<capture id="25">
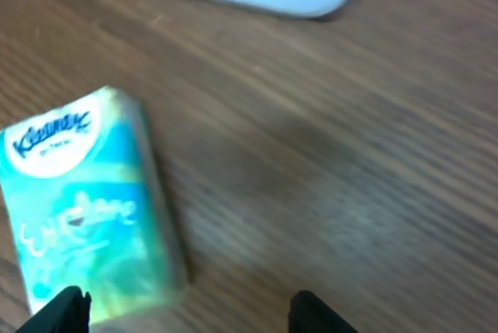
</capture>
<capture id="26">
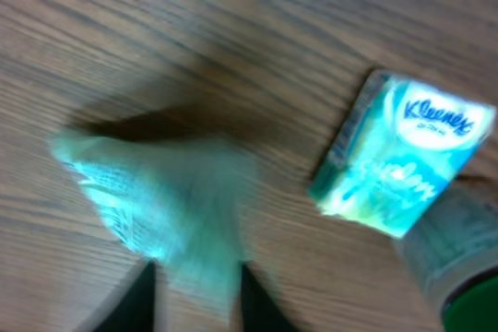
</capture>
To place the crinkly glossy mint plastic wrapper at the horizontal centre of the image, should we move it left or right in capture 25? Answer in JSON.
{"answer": "right"}

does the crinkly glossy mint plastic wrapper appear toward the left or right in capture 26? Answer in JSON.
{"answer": "right"}

